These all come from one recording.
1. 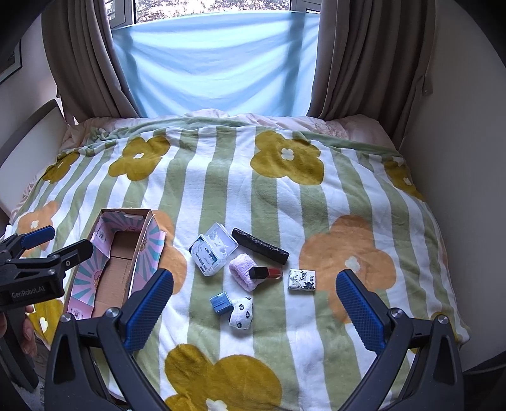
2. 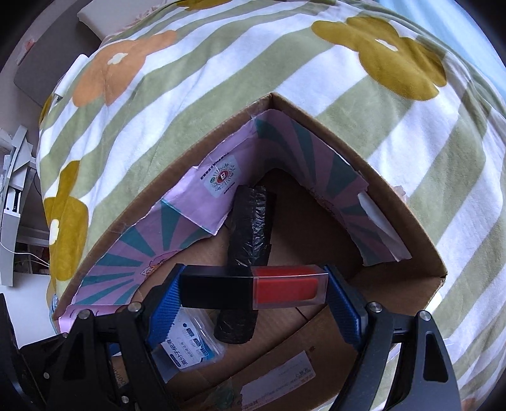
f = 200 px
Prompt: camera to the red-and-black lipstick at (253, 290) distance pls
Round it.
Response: 4in

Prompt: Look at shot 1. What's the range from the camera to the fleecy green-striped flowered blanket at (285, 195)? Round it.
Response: 20in

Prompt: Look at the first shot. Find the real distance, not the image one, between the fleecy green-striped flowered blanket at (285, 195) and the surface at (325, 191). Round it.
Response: 5in

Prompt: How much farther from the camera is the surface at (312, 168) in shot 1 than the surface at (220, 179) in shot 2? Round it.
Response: 17in

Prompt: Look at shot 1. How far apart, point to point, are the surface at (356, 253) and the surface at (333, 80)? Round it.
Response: 27in

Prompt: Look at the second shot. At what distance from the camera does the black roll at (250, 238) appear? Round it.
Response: 6in

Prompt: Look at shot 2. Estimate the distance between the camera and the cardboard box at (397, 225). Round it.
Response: 3in

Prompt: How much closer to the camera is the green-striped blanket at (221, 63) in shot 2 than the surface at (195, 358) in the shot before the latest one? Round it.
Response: 2in

